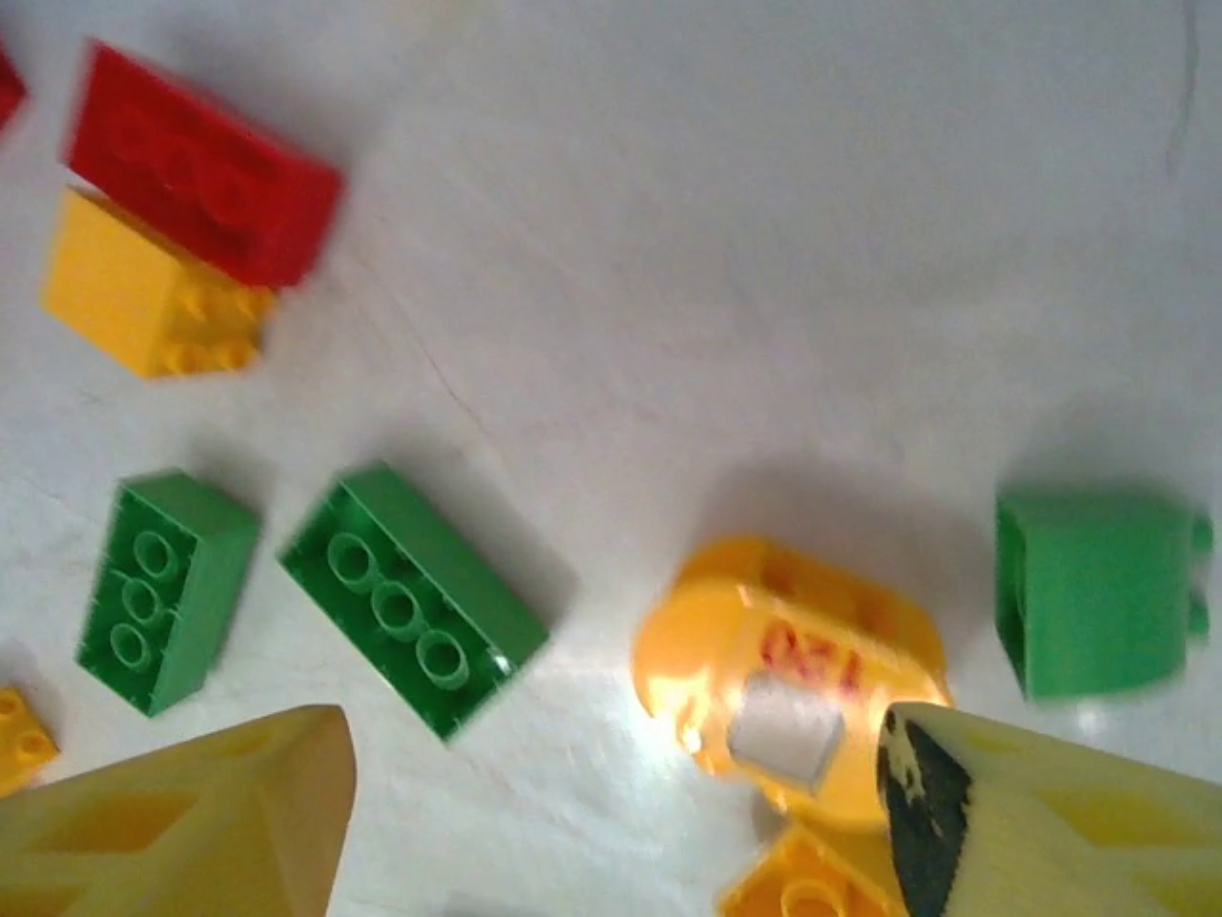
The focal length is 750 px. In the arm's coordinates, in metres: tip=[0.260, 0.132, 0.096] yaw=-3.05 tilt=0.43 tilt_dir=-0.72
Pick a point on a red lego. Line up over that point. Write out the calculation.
Red lego: at (180, 161)
Spot straight below the gripper: (700, 599)
Gap right in the image ≈ -0.125 m
Gap up in the image ≈ 0.094 m
Image right, in the arm's axes = (cos(yaw), sin(yaw)) = (cos(-3.05), sin(-3.05)) = (-0.996, -0.091)
Image up, in the arm's axes = (-sin(yaw), cos(yaw)) = (0.091, -0.996)
Move = gap right × image right + gap up × image up = -0.125 × (-0.996, -0.091) + 0.094 × (0.091, -0.996) = (0.133, -0.082) m
Goal = tip + move = (0.260, 0.132) + (0.133, -0.082) = (0.393, 0.050) m
Length of the move = √(0.133² + (-0.082)²) = 0.156 m
Already lined up (within 0.02 m)? 0.156 ≥ 0.02, so no
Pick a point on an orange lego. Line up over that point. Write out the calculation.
Orange lego: at (774, 658)
Spot straight below the gripper: (700, 599)
Gap right in the image ≈ 0.014 m
Gap up in the image ≈ -0.009 m
Image right, in the arm's axes = (cos(yaw), sin(yaw)) = (cos(-3.05), sin(-3.05)) = (-0.996, -0.091)
Image up, in the arm's axes = (-sin(yaw), cos(yaw)) = (0.091, -0.996)
Move = gap right × image right + gap up × image up = 0.014 × (-0.996, -0.091) + (-0.009) × (0.091, -0.996) = (-0.015, 0.008) m
Goal = tip + move = (0.260, 0.132) + (-0.015, 0.008) = (0.245, 0.140) m
Length of the move = √((-0.015)² + 0.008²) = 0.017 m
Already lined up (within 0.02 m)? 0.017 < 0.02, so yes
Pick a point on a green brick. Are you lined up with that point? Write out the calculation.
Green brick: at (180, 539)
Spot straight below the gripper: (700, 599)
Gap right in the image ≈ -0.145 m
Gap up in the image ≈ -0.001 m
Image right, in the arm's axes = (cos(yaw), sin(yaw)) = (cos(-3.05), sin(-3.05)) = (-0.996, -0.091)
Image up, in the arm's axes = (-sin(yaw), cos(yaw)) = (0.091, -0.996)
Move = gap right × image right + gap up × image up = -0.145 × (-0.996, -0.091) + (-0.001) × (0.091, -0.996) = (0.144, 0.014) m
Goal = tip + move = (0.260, 0.132) + (0.144, 0.014) = (0.404, 0.146) m
Length of the move = √(0.144² + 0.014²) = 0.145 m
Lined up (within 0.02 m)? 0.145 ≥ 0.02, so no
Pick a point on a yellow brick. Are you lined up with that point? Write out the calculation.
Yellow brick: at (125, 287)
Spot straight below the gripper: (700, 599)
Gap right in the image ≈ -0.137 m
Gap up in the image ≈ 0.065 m
Image right, in the arm's axes = (cos(yaw), sin(yaw)) = (cos(-3.05), sin(-3.05)) = (-0.996, -0.091)
Image up, in the arm's axes = (-sin(yaw), cos(yaw)) = (0.091, -0.996)
Move = gap right × image right + gap up × image up = -0.137 × (-0.996, -0.091) + 0.065 × (0.091, -0.996) = (0.142, -0.052) m
Goal = tip + move = (0.260, 0.132) + (0.142, -0.052) = (0.402, 0.080) m
Length of the move = √(0.142² + (-0.052)²) = 0.151 m
Lined up (within 0.02 m)? 0.151 ≥ 0.02, so no
